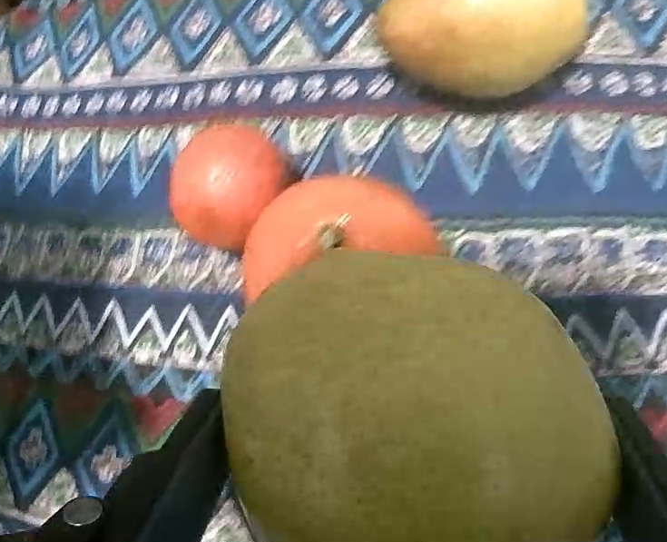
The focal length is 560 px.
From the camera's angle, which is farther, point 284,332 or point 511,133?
point 511,133

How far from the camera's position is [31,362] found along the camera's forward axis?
21.3 cm

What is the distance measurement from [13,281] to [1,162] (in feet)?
0.224

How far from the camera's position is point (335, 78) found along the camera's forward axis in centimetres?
23.5

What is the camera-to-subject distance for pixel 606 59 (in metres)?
0.209

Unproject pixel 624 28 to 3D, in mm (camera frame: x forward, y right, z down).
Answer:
(207, 126, -108)

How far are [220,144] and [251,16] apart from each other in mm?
98

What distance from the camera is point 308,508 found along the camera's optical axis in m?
0.086

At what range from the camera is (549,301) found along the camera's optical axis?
0.612 feet

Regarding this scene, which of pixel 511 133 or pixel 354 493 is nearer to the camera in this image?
pixel 354 493

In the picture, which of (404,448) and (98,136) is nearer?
(404,448)

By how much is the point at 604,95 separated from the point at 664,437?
5.49 inches

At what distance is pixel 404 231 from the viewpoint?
157 mm

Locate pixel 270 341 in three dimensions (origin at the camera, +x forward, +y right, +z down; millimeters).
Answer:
(100, -11, 13)

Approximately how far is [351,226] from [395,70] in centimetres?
10.7

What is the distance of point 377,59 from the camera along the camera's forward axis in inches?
9.14

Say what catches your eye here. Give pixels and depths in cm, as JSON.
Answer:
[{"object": "yellow mango", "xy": [486, 15], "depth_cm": 17.2}, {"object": "large green mango", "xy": [418, 433], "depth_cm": 8.1}]

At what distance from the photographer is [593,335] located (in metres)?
0.178
